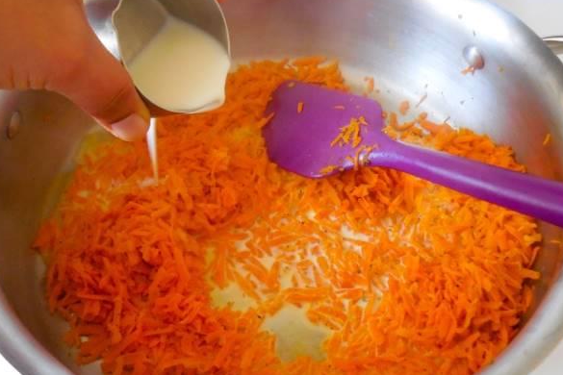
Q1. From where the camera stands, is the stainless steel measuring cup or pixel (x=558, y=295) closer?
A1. pixel (x=558, y=295)

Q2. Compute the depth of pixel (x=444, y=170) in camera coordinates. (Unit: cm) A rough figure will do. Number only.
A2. 46

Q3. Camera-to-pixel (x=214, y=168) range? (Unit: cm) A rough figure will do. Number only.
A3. 51

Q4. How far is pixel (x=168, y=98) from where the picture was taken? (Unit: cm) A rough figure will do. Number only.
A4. 45

